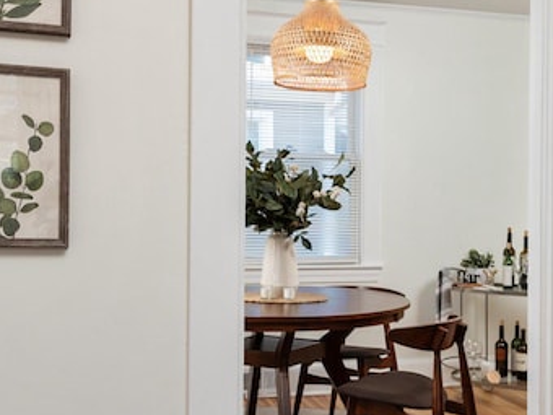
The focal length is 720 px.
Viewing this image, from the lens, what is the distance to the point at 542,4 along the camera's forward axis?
6.64 ft

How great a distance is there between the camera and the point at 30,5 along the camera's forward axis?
157 centimetres

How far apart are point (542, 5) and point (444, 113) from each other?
133 inches

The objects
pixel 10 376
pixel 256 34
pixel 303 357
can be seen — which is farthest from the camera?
pixel 256 34

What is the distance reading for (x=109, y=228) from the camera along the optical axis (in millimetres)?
1583

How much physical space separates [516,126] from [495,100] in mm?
265

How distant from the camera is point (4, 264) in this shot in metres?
1.54

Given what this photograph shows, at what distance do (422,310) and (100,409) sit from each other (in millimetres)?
3957

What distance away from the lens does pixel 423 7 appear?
209 inches

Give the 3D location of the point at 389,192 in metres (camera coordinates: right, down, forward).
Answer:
(0.83, -0.11, 5.22)

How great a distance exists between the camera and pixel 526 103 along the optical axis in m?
5.48

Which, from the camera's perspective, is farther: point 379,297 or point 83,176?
point 379,297

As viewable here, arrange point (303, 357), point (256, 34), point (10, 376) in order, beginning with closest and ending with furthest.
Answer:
point (10, 376) → point (303, 357) → point (256, 34)

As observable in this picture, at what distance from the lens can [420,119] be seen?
209 inches

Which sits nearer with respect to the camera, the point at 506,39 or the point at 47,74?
the point at 47,74

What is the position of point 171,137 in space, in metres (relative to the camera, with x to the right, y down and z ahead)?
(-0.23, -0.15, 1.61)

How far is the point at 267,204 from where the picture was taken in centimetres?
319

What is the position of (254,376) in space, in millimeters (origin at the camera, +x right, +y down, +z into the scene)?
(-115, 890, 3742)

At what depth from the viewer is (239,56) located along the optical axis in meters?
1.63

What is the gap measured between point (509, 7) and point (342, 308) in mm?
3229

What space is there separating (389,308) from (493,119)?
9.31 ft

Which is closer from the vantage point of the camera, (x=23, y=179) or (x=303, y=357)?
(x=23, y=179)

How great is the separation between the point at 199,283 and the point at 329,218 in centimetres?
363
